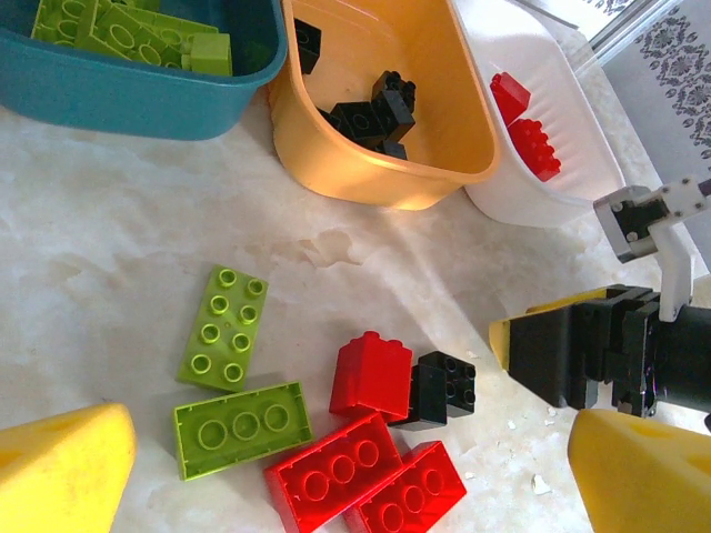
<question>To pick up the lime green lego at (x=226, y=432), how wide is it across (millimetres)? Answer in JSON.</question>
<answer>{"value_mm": 31}</answer>
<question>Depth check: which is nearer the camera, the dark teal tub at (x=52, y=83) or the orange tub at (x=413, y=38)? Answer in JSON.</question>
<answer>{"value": "dark teal tub"}</answer>
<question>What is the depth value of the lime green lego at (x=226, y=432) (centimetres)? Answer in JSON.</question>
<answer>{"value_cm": 20.0}</answer>
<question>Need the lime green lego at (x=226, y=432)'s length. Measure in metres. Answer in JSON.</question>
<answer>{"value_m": 0.062}</answer>
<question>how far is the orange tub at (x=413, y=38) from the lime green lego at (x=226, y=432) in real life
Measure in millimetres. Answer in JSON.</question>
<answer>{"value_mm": 373}</answer>
